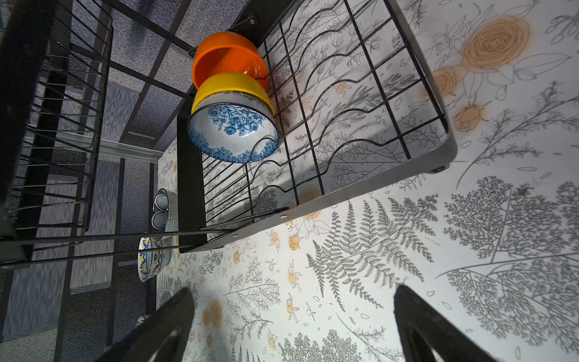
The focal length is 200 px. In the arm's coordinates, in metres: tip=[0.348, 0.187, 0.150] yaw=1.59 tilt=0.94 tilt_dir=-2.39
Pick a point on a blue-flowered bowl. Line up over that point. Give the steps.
Blue-flowered bowl: pixel (232, 127)
Going straight down, the gripper lands at: (390, 259)
Gap right in the picture ~ -0.204 m
Gap up in the picture ~ 0.169 m
Picture right, in the arm's axes = (cos(yaw), sin(yaw)) = (cos(1.59), sin(1.59)) = (-0.019, 1.000)
Picture up, in the arm's axes = (-sin(yaw), cos(yaw)) = (-1.000, -0.019)
Move = gap right * picture right + gap up * picture up = -0.204 * (-0.019, 1.000) + 0.169 * (-1.000, -0.019) = (-0.165, -0.207) m
Goal = tip + move = (0.348, 0.187) + (-0.165, -0.207) = (0.183, -0.020) m
Length of the move = sqrt((-0.165)**2 + (-0.207)**2) = 0.265 m
Lined up to begin with (within 0.02 m)? 0.265 >= 0.02, so no
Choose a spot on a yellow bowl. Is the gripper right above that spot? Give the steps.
Yellow bowl: pixel (230, 80)
Going straight down, the gripper lands at: (390, 259)
Gap right in the picture ~ -0.135 m
Gap up in the picture ~ 0.189 m
Picture right, in the arm's axes = (cos(yaw), sin(yaw)) = (cos(1.59), sin(1.59)) = (-0.019, 1.000)
Picture up, in the arm's axes = (-sin(yaw), cos(yaw)) = (-1.000, -0.019)
Move = gap right * picture right + gap up * picture up = -0.135 * (-0.019, 1.000) + 0.189 * (-1.000, -0.019) = (-0.186, -0.139) m
Goal = tip + move = (0.348, 0.187) + (-0.186, -0.139) = (0.162, 0.048) m
Length of the move = sqrt((-0.186)**2 + (-0.139)**2) = 0.232 m
Lined up (within 0.02 m)? 0.232 >= 0.02, so no
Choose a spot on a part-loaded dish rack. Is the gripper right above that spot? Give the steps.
Part-loaded dish rack: pixel (362, 117)
Going straight down, the gripper lands at: (390, 259)
Gap right in the picture ~ -0.016 m
Gap up in the picture ~ 0.141 m
Picture right, in the arm's axes = (cos(yaw), sin(yaw)) = (cos(1.59), sin(1.59)) = (-0.019, 1.000)
Picture up, in the arm's axes = (-sin(yaw), cos(yaw)) = (-1.000, -0.019)
Move = gap right * picture right + gap up * picture up = -0.016 * (-0.019, 1.000) + 0.141 * (-1.000, -0.019) = (-0.141, -0.019) m
Goal = tip + move = (0.348, 0.187) + (-0.141, -0.019) = (0.207, 0.168) m
Length of the move = sqrt((-0.141)**2 + (-0.019)**2) = 0.142 m
Lined up (within 0.02 m)? 0.142 >= 0.02, so no
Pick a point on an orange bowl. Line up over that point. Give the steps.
Orange bowl: pixel (226, 59)
Going straight down, the gripper lands at: (390, 259)
Gap right in the picture ~ -0.200 m
Gap up in the picture ~ 0.269 m
Picture right, in the arm's axes = (cos(yaw), sin(yaw)) = (cos(1.59), sin(1.59)) = (-0.019, 1.000)
Picture up, in the arm's axes = (-sin(yaw), cos(yaw)) = (-1.000, -0.019)
Move = gap right * picture right + gap up * picture up = -0.200 * (-0.019, 1.000) + 0.269 * (-1.000, -0.019) = (-0.265, -0.205) m
Goal = tip + move = (0.348, 0.187) + (-0.265, -0.205) = (0.083, -0.018) m
Length of the move = sqrt((-0.265)**2 + (-0.205)**2) = 0.335 m
Lined up to begin with (within 0.02 m)? 0.335 >= 0.02, so no
